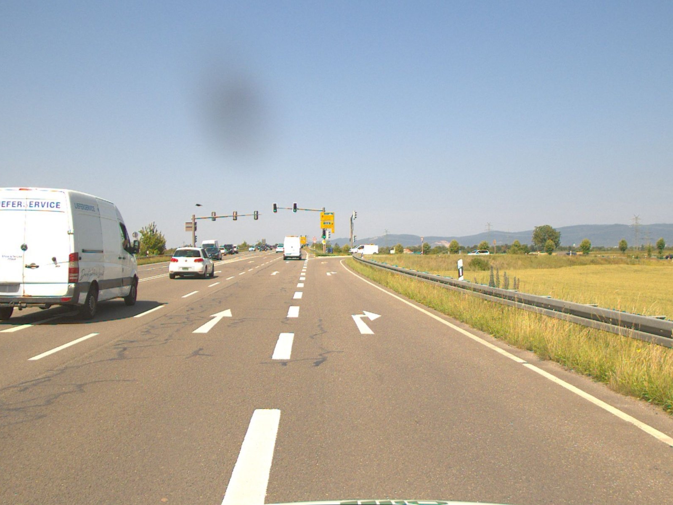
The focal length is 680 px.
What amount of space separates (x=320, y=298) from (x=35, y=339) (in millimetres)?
11061

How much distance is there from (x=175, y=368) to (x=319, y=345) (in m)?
2.81

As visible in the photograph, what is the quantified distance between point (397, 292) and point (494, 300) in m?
9.70

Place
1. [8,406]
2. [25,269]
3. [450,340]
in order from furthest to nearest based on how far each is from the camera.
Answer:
[25,269] > [450,340] > [8,406]

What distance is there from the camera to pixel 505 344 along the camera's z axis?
11.4m

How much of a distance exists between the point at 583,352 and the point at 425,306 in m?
10.2

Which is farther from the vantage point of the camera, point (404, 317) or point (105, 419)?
point (404, 317)

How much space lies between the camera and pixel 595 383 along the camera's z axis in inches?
313

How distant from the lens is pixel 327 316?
627 inches

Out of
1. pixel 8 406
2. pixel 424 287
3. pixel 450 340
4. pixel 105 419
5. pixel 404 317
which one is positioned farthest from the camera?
pixel 424 287

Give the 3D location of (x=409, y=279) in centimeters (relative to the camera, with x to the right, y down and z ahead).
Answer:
(284, 99, 2629)

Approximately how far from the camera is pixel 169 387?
7.67m

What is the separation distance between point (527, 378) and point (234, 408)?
3.70 meters

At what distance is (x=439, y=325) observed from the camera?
14.2 metres

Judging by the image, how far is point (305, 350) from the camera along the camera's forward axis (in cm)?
1055

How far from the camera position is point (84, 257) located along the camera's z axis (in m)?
14.0

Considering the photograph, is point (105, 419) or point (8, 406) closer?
point (105, 419)

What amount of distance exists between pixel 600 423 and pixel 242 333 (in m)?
7.67

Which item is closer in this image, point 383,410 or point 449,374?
point 383,410

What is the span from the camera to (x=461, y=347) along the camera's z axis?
10.9 meters

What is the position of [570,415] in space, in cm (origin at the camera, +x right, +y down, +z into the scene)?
(223, 148, 640)

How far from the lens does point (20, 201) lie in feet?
42.2

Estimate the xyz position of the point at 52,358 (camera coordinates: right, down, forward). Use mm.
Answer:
(-3983, 1417, 9684)
